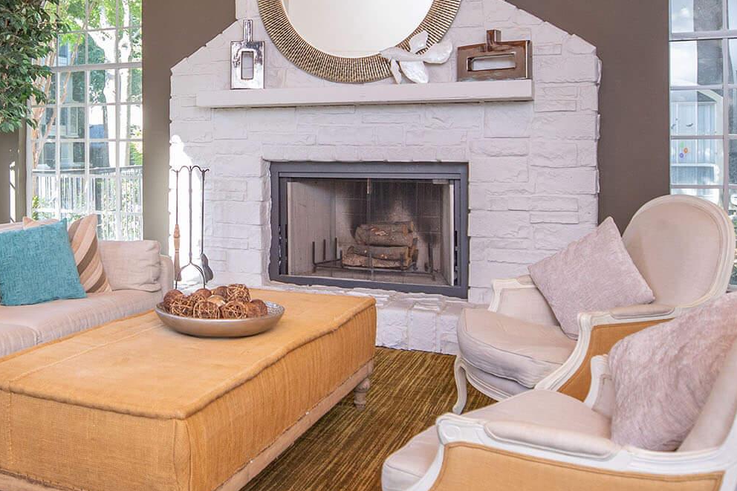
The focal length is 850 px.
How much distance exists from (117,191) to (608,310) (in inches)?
154

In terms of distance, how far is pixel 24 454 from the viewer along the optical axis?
7.61 feet

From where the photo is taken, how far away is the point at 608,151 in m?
5.03

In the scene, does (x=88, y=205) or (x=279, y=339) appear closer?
(x=279, y=339)

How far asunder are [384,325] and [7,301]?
2126mm

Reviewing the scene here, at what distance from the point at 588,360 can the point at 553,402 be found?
46 centimetres

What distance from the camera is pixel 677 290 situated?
3449 millimetres

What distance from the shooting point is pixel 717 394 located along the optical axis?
1699 mm

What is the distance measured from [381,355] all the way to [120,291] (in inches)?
57.9

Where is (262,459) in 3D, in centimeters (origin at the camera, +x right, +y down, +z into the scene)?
(-34, 64, 265)

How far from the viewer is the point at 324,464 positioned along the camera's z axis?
10.4 feet

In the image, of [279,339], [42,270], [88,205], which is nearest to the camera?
[279,339]

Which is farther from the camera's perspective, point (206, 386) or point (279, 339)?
point (279, 339)

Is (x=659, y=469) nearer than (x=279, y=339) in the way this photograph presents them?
Yes

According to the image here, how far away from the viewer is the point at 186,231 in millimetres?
5305

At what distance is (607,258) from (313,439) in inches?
52.1

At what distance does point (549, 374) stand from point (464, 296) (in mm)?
2068

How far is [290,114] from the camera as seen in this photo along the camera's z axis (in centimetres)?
517

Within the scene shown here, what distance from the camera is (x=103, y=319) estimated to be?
3.73 metres

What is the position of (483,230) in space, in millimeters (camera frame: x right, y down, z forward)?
(590, -99, 4962)

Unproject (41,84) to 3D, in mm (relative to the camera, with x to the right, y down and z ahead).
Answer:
(-2517, -1232, 6129)

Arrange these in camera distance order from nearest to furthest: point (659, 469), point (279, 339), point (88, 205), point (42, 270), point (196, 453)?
point (659, 469), point (196, 453), point (279, 339), point (42, 270), point (88, 205)

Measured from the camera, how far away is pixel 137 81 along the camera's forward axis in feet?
19.3
